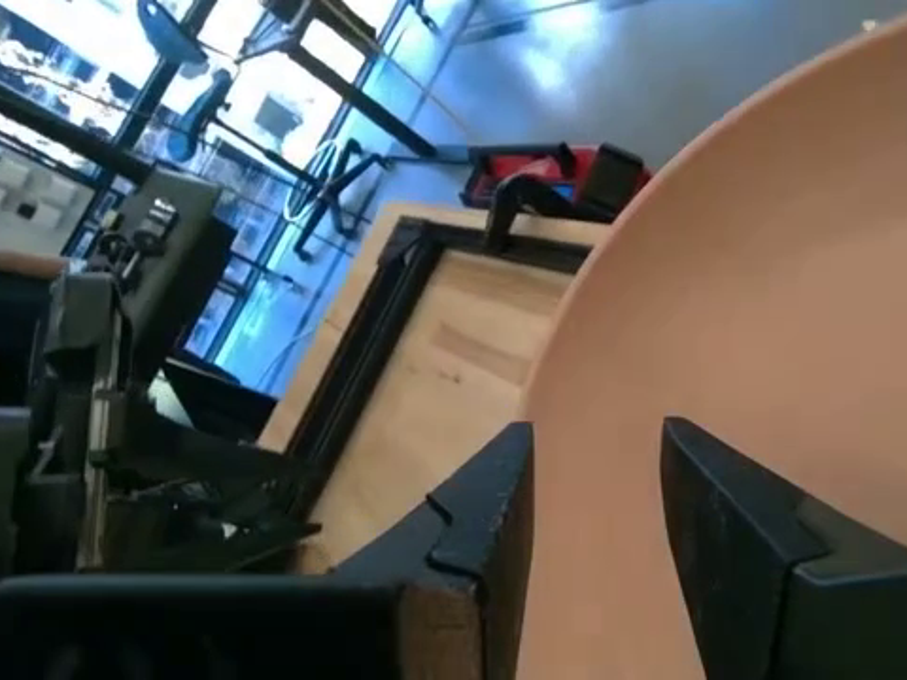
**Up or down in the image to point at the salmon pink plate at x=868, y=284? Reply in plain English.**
In the gripper's camera frame, the direction toward the salmon pink plate at x=868, y=284 is up.

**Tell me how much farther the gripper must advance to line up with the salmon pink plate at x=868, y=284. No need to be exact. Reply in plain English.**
Projected onto the approach axis, the distance from the fingertips to the salmon pink plate at x=868, y=284 comes to 4 centimetres.

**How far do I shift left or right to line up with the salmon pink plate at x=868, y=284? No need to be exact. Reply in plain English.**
To be in line with the salmon pink plate at x=868, y=284, the fingertips should slide 7 centimetres to the right.

